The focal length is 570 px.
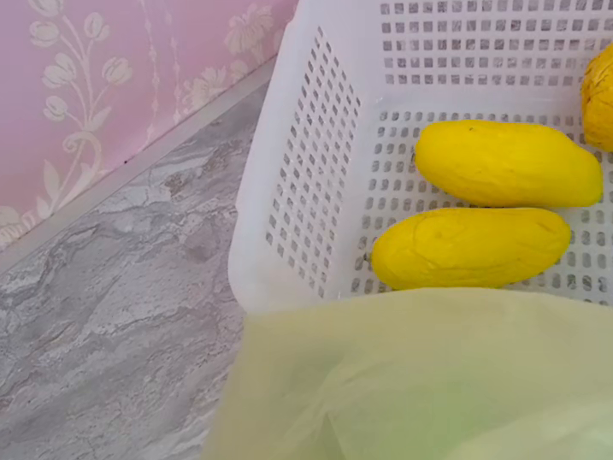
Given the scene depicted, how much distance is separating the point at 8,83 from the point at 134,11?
0.341ft

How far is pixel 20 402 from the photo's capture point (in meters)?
0.43

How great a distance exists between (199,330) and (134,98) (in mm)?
202

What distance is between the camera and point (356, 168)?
1.457 ft

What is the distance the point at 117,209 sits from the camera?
492 mm

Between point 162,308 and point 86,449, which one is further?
point 162,308

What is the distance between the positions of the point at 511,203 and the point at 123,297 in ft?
0.96

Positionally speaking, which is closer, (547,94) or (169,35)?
(547,94)

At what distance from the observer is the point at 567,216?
0.39m

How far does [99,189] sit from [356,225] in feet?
0.75

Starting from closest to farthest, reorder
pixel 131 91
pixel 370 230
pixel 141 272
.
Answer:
pixel 370 230
pixel 141 272
pixel 131 91

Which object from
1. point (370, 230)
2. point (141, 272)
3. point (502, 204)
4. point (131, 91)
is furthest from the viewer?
point (131, 91)

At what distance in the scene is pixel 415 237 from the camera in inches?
14.35

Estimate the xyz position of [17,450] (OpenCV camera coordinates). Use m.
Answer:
(-0.197, 0.142, 0.409)

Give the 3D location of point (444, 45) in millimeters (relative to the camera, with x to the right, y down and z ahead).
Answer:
(106, -130, 433)

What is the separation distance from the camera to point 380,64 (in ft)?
1.50

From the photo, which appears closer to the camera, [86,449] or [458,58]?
[86,449]

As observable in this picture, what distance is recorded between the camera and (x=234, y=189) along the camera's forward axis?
47.5 cm

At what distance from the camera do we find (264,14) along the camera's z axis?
525 mm

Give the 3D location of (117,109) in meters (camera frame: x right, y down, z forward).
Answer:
(-0.157, -0.094, 0.500)

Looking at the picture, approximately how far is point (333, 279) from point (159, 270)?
14.1 cm

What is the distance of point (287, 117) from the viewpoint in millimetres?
365

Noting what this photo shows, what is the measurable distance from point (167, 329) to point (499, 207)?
249 millimetres
